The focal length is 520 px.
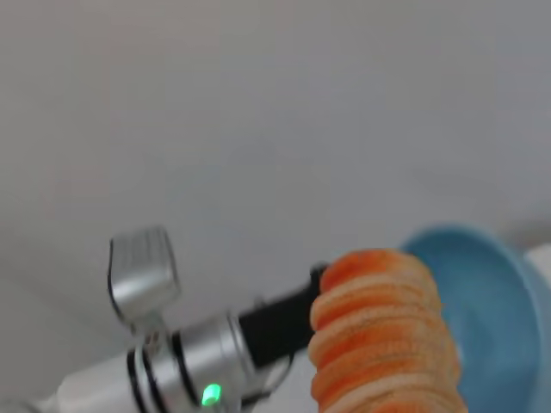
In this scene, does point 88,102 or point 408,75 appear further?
point 88,102

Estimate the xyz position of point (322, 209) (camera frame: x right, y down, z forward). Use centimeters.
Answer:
(5.4, 0.2, 67.8)

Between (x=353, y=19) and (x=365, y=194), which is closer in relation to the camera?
(x=353, y=19)

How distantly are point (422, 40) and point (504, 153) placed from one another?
14.7 centimetres

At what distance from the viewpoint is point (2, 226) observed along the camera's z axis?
913mm

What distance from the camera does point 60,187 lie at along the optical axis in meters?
0.822

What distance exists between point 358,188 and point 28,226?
599 mm

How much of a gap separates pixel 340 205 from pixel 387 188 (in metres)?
0.074

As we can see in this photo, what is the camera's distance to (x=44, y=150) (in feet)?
2.477

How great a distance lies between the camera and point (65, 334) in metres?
0.974

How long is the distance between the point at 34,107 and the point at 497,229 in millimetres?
598

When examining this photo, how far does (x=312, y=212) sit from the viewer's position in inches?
27.14

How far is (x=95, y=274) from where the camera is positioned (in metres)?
0.995

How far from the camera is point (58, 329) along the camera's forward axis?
966 millimetres

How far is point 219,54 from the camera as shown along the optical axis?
540 mm

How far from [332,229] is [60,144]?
40.0cm

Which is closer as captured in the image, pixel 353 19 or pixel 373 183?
pixel 353 19

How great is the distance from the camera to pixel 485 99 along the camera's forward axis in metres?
0.476

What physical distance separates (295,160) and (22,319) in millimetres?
608

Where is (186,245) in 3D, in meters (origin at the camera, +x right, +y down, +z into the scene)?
(-0.156, 0.062, 0.856)

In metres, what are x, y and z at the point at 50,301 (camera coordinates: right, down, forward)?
(-0.424, 0.173, 0.967)
